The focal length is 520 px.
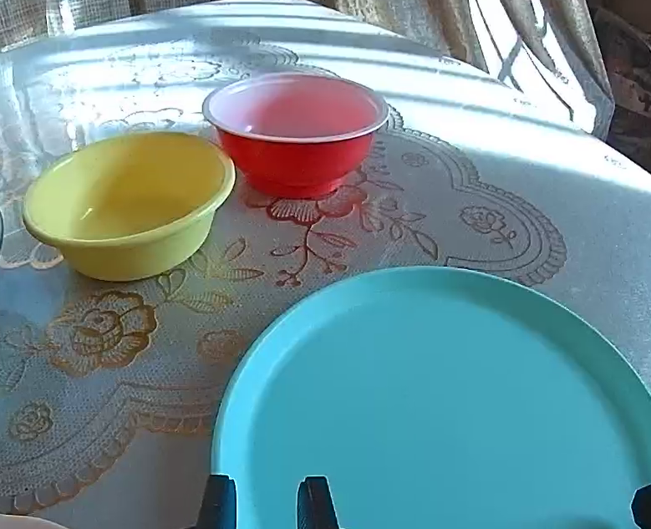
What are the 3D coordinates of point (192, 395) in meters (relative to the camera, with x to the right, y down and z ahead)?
(-0.057, 0.056, 0.209)

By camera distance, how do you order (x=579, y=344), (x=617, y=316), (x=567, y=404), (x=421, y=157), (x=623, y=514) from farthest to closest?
(x=421, y=157) → (x=617, y=316) → (x=579, y=344) → (x=567, y=404) → (x=623, y=514)

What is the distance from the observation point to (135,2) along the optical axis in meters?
0.972

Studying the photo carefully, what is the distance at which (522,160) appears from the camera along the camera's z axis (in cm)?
40.5

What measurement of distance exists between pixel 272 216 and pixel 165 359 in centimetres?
12.3

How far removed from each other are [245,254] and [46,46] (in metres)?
0.612

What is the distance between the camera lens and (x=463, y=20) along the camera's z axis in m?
0.976

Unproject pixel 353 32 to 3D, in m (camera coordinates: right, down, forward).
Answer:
(0.045, -0.325, 0.664)

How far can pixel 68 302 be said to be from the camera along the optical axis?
0.811 feet

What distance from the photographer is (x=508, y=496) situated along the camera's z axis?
0.181 meters

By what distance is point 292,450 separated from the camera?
190mm

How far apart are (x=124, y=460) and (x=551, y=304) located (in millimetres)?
219

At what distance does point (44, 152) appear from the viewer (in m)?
0.377

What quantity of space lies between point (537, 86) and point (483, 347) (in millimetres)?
1190

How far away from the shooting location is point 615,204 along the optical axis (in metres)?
0.375

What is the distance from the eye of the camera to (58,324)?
235 mm

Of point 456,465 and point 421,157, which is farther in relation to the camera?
point 421,157

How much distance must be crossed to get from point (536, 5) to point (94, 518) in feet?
4.616

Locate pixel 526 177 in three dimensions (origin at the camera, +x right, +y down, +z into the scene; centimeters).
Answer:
(16.0, -7.3, 38.4)

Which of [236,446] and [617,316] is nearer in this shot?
[236,446]

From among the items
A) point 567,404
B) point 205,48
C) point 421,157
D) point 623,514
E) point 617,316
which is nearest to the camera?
point 623,514

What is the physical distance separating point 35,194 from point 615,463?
32.5cm
